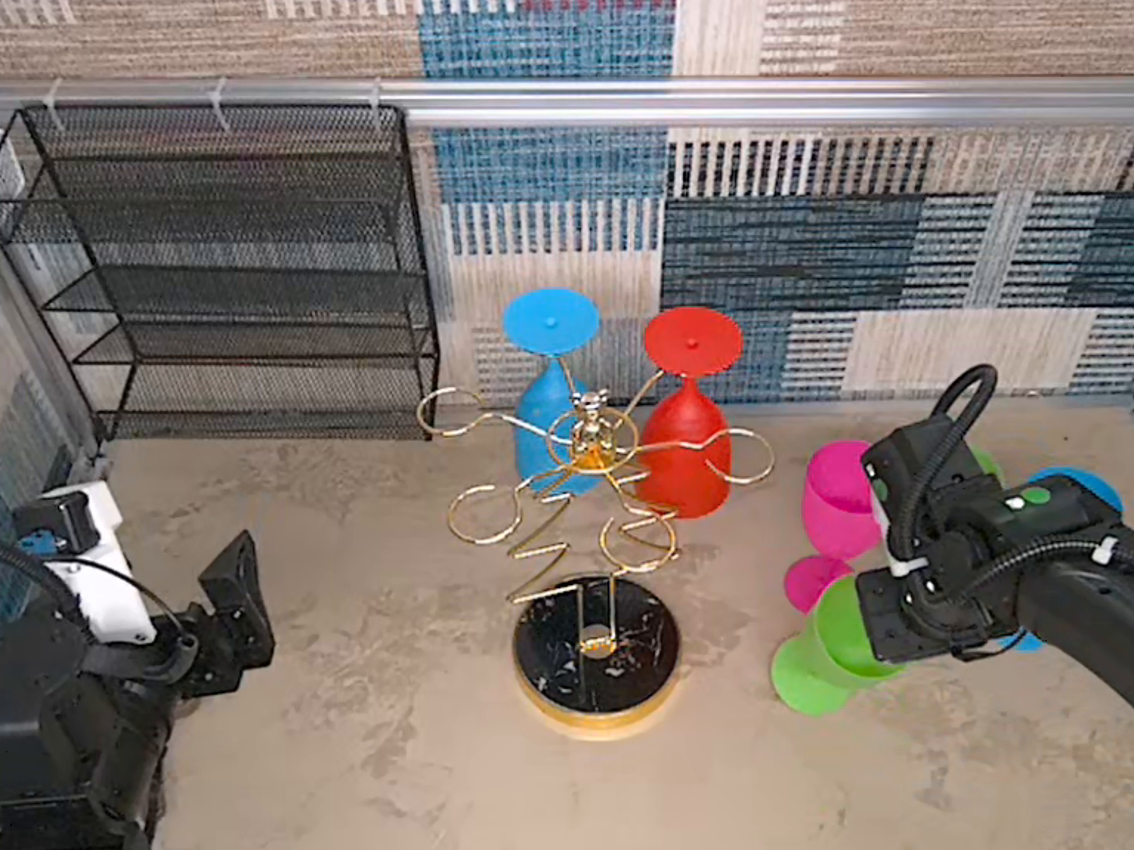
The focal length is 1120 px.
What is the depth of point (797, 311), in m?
1.17
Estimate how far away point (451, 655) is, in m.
1.04
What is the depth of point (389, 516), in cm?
115.1
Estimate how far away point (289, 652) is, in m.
1.04
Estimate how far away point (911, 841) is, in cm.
92.8
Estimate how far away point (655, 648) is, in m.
1.01
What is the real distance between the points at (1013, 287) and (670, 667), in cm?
54.2
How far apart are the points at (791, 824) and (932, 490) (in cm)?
37.1
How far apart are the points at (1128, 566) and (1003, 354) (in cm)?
70.6
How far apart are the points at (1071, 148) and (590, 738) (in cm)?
69.7
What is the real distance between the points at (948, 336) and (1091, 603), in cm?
69.4
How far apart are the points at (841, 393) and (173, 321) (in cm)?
72.6
